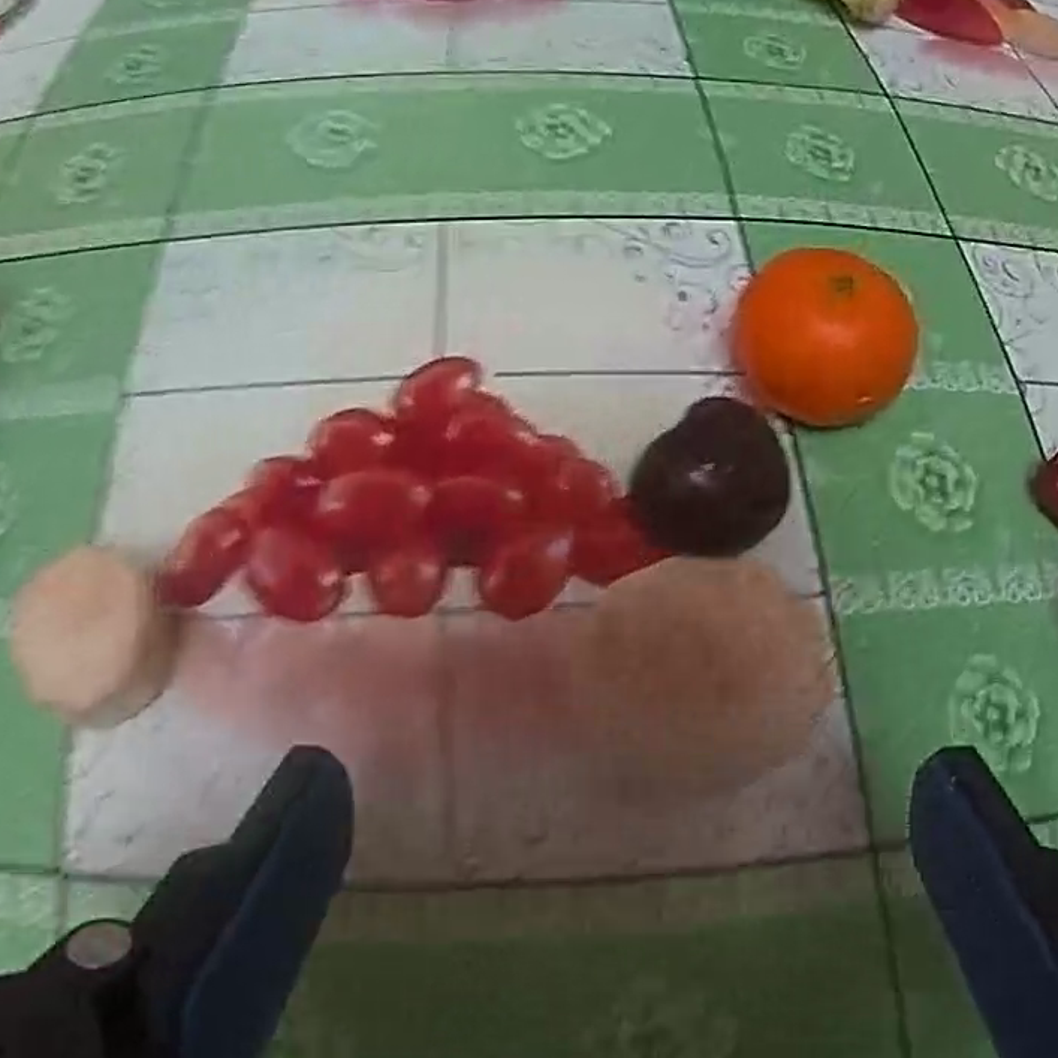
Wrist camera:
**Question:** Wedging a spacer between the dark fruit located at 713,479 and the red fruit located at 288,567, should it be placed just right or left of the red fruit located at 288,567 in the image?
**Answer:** right

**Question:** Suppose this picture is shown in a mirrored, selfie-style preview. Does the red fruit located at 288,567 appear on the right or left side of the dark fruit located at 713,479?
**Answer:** right

